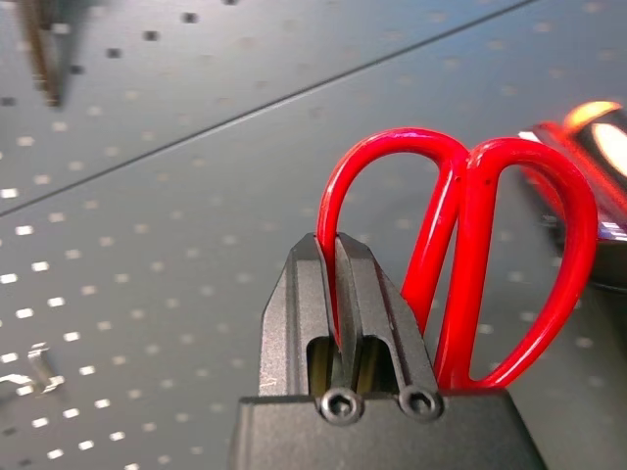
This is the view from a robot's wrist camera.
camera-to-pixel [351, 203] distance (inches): 8.6
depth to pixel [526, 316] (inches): 8.5
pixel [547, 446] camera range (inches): 8.7
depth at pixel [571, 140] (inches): 7.6
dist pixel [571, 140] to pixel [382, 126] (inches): 3.7
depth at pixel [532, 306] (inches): 8.4
